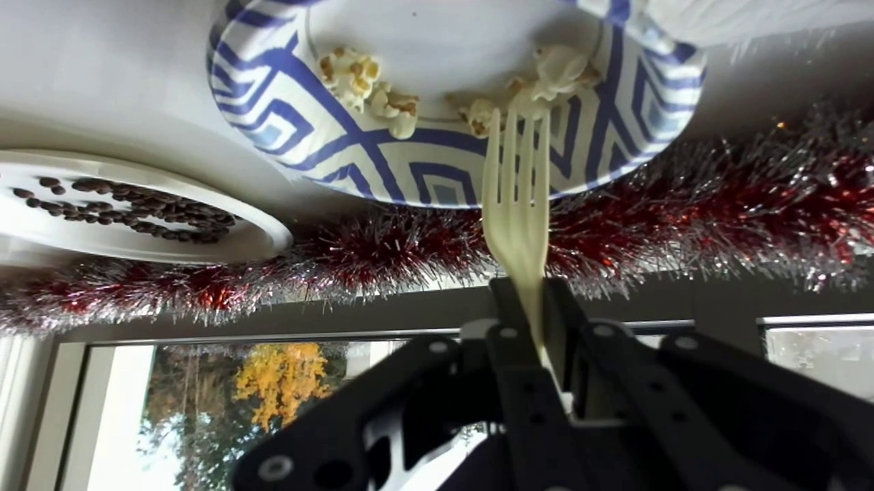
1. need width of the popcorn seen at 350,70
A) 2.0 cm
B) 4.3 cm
A
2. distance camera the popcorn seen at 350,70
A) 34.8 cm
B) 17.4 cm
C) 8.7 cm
B
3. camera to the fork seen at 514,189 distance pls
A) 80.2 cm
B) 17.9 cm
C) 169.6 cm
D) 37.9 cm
B
